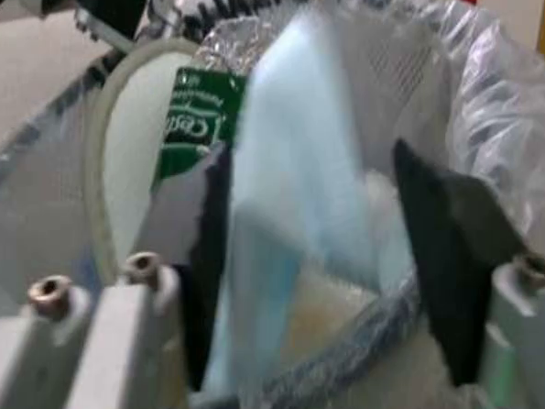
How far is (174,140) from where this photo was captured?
182 millimetres

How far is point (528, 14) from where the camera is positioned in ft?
2.920

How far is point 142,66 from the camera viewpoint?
20.9 cm

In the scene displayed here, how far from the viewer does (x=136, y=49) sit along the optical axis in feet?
0.712

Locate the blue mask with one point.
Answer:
(298, 151)
